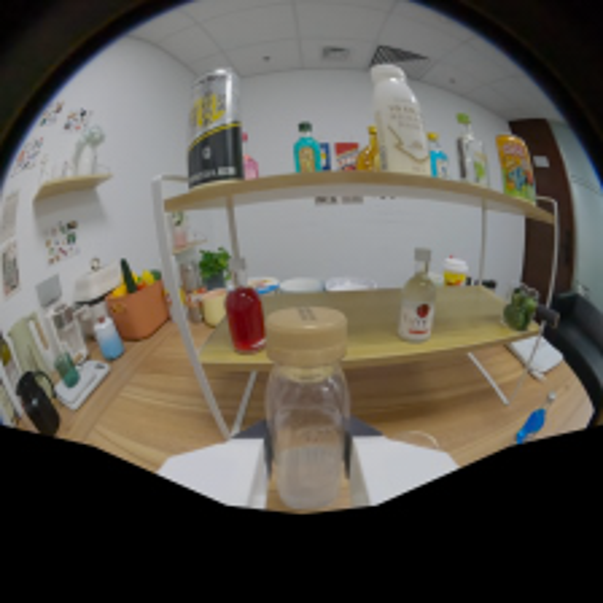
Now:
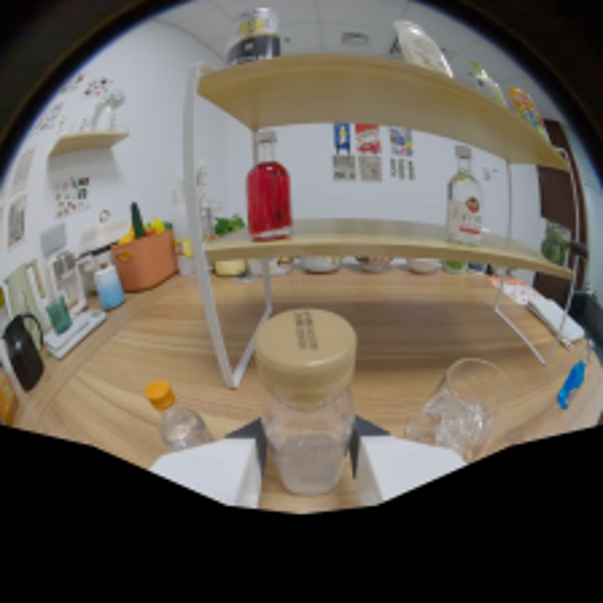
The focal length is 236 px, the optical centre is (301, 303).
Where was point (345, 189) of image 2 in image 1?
[327, 212]
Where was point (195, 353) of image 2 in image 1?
[197, 412]
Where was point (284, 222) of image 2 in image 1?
[259, 338]
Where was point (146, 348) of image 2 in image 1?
[155, 406]
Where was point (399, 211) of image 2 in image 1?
[381, 231]
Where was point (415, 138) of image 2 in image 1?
hidden
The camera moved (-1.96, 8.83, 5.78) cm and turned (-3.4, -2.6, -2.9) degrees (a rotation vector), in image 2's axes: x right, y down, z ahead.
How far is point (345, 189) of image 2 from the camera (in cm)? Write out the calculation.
Same point in image 1: (327, 212)
Lens distortion: too large to triangulate
Depth by eye ≈ 177.0 cm
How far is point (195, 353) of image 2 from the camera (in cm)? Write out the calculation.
Same point in image 1: (197, 412)
Lens distortion: too large to triangulate
Depth by eye ≈ 31.4 cm
